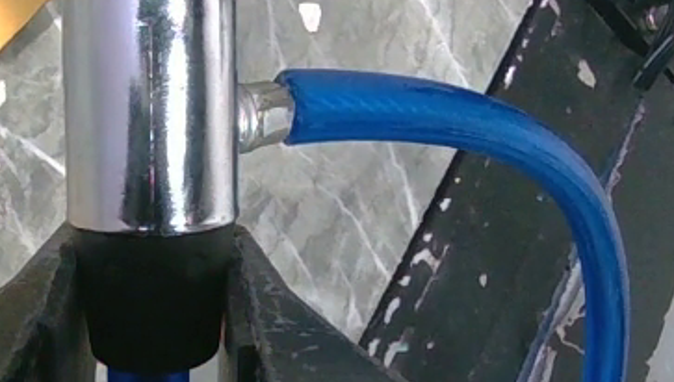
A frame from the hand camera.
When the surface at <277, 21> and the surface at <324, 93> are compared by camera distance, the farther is the surface at <277, 21>.
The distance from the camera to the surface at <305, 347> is 90 millimeters.
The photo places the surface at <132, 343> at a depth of 111 millimeters.
